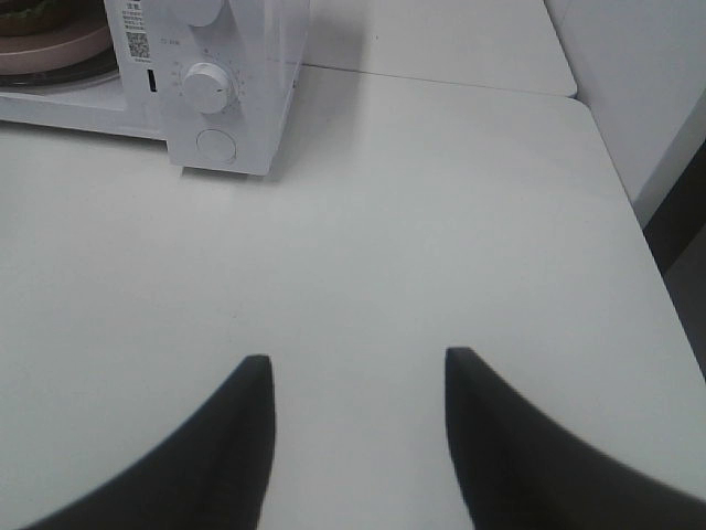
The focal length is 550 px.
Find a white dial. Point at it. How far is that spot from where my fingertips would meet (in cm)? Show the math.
Where the fingertips would meet: pixel (354, 389), depth ≈ 12.0 cm
White dial: pixel (206, 87), depth ≈ 43.3 cm
Ahead = object depth − fingertip depth = 43.3 − 12.0 = 31.3 cm
Right of the fingertips ≈ -11.5 cm
Down from the fingertips ≈ -15.4 cm
Distance = √(ahead² + right² + down²) = √(31.3² + (-11.5)² + (-15.4)²) = 36.7 cm
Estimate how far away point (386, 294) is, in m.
0.451
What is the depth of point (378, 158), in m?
0.571
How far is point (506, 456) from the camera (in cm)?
8.1
